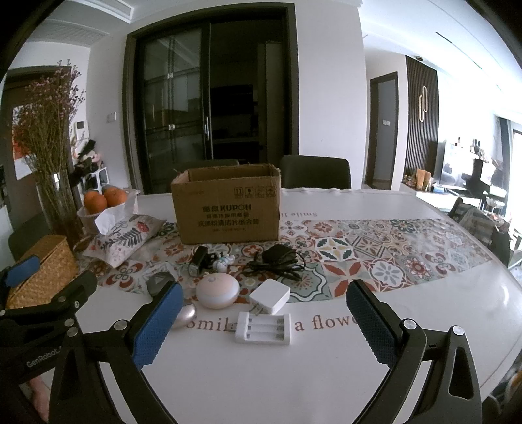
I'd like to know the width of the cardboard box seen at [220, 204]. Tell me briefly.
That'd be about 22.1 cm.
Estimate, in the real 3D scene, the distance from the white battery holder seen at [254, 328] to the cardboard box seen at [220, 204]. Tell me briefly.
Just about 25.0 cm.
